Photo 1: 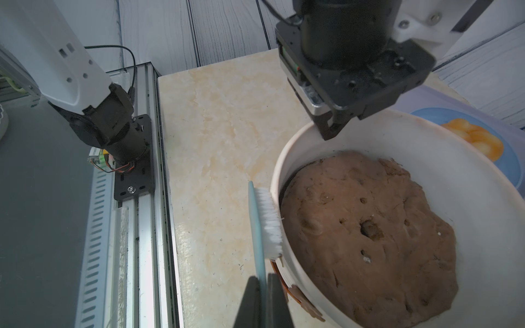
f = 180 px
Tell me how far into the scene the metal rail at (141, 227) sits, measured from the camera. 32.3 centimeters
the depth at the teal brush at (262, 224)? 11.0 centimeters
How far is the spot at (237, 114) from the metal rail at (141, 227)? 29.0 centimeters
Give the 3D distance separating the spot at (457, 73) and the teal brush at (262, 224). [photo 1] 61.6 centimeters
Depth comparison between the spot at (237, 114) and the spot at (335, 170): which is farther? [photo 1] the spot at (237, 114)
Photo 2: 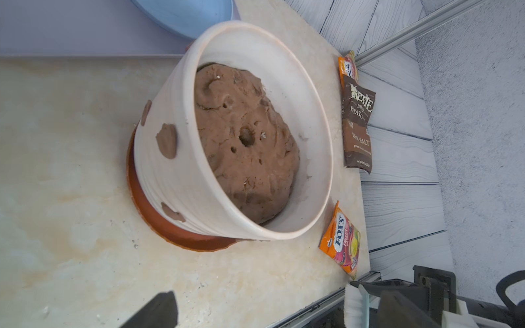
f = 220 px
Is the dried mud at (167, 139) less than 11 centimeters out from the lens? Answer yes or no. no
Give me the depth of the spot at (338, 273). 56.7 centimeters
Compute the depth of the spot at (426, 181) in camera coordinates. 83.4 centimeters
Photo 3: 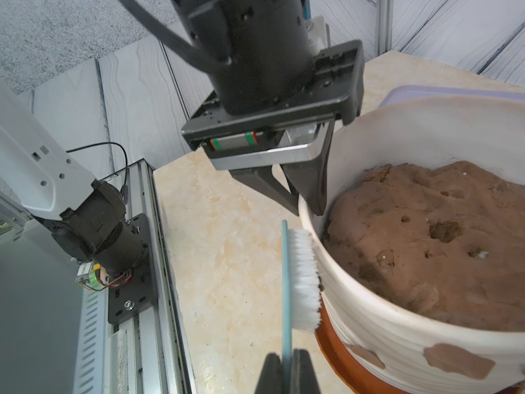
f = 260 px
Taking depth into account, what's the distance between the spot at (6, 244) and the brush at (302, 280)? 75.7 centimeters
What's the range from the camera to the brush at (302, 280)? 10.8 centimeters
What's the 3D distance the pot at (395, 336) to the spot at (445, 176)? 16.0 centimeters
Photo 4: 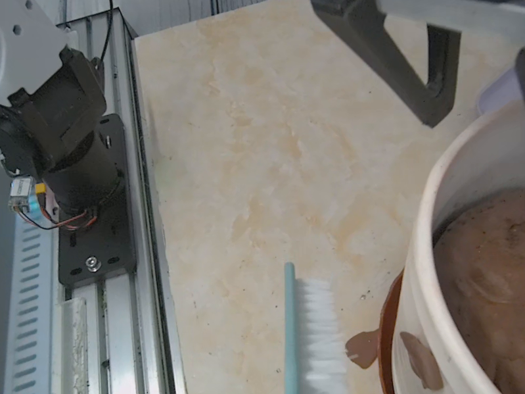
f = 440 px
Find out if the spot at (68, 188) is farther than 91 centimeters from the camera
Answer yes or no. no
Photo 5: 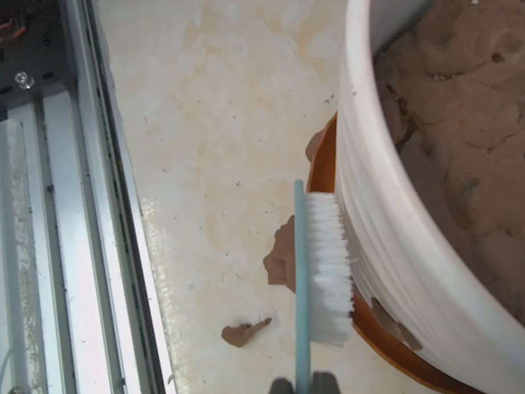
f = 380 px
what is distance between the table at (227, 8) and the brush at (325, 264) 28.1 centimeters
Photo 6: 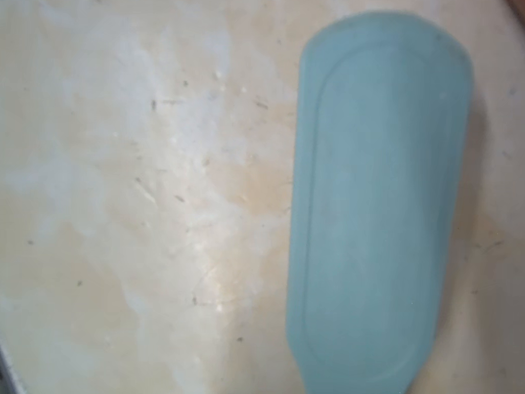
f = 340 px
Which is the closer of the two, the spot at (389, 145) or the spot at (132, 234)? the spot at (389, 145)
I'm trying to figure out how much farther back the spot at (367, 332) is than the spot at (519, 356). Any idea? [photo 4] 14.8 centimeters
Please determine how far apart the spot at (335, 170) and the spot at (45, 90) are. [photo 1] 36.9 centimeters
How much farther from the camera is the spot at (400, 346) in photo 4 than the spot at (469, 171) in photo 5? 7.7 centimeters
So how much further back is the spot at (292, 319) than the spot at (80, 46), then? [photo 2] 16.8 centimeters
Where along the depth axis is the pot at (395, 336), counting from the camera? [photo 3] 12.2 centimeters
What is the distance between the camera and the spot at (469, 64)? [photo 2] 72.1 centimeters
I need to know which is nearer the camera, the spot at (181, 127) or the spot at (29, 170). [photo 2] the spot at (181, 127)
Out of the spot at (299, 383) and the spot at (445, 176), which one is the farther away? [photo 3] the spot at (445, 176)
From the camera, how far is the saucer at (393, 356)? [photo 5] 22.2 centimeters
